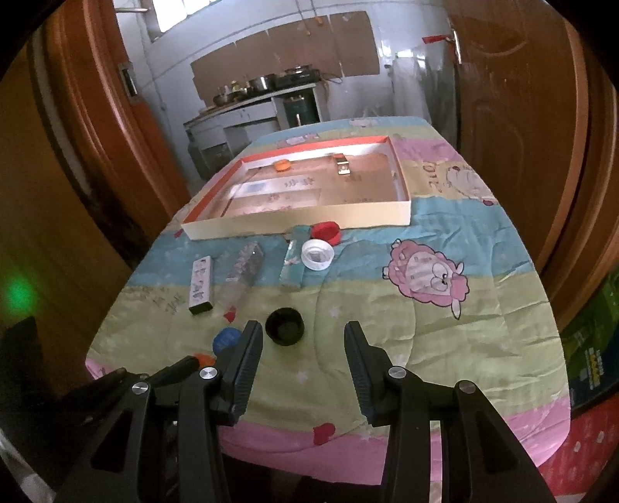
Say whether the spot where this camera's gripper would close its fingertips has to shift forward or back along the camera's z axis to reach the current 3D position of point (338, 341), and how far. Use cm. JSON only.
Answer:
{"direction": "forward", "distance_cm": 4.3}

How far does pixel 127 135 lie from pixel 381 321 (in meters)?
0.469

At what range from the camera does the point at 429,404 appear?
62mm

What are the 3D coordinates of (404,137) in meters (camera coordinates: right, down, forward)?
(0.218, -0.278, 0.435)

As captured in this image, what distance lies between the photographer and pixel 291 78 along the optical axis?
132.8 cm

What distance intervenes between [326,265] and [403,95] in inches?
58.56

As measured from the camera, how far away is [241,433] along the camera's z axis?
0.136 meters

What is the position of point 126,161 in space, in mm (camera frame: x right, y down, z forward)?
(-309, -180, 298)

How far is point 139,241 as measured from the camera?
1.147 feet

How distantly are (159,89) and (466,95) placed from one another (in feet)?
9.722

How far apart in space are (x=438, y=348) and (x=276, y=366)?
12.2cm

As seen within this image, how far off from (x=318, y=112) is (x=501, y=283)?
1.760m

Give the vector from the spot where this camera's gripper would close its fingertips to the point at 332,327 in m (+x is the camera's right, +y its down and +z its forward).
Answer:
(0.020, 0.012, 0.053)

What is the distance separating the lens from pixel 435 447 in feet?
0.327

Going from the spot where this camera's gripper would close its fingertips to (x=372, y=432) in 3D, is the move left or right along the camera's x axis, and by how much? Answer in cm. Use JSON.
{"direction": "right", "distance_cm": 4.2}

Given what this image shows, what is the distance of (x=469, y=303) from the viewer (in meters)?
0.161

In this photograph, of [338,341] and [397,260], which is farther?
[397,260]

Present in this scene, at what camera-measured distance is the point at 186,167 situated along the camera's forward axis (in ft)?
8.320

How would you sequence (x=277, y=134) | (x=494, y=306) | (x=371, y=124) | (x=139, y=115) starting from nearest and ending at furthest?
(x=494, y=306) < (x=139, y=115) < (x=371, y=124) < (x=277, y=134)

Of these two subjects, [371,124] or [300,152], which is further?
[371,124]

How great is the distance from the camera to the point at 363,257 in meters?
0.225

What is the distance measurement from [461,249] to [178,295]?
0.312 meters

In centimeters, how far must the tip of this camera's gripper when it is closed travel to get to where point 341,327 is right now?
5.9

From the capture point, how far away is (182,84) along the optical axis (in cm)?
178.1

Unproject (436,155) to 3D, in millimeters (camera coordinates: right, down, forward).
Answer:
(237, -198, 352)

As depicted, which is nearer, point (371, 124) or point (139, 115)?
point (139, 115)

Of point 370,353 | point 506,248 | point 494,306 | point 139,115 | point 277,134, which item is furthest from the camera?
point 277,134
